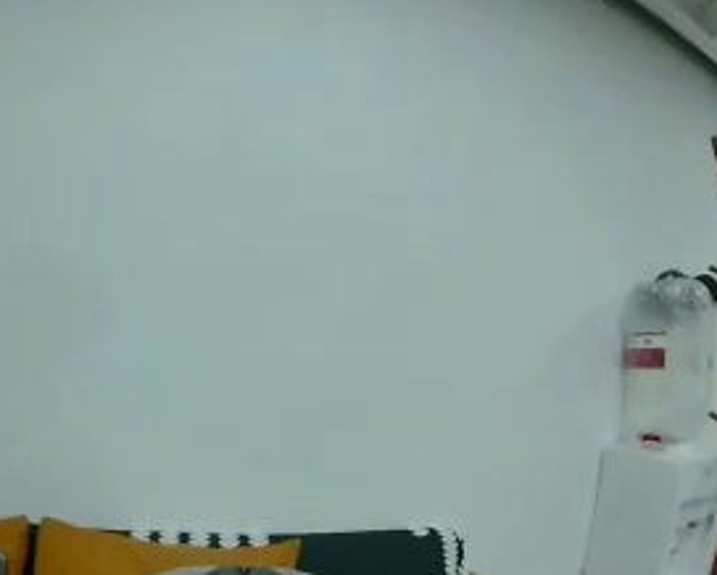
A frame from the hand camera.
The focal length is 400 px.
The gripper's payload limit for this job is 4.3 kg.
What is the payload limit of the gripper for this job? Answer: 4.3 kg
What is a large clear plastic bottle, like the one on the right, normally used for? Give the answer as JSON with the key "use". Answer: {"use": "holding water or another liquid"}
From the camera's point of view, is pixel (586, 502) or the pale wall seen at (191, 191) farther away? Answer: pixel (586, 502)
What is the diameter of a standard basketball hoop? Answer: A standard basketball hoop is about 46 centimetres (18 inches) in diameter.
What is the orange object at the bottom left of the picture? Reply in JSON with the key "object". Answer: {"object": "cushion"}
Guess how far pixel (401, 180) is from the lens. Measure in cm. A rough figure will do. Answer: 110
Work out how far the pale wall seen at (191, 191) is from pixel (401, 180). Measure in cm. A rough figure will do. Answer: 54
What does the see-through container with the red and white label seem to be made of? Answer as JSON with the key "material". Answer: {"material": "plastic"}
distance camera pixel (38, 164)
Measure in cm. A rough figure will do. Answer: 79
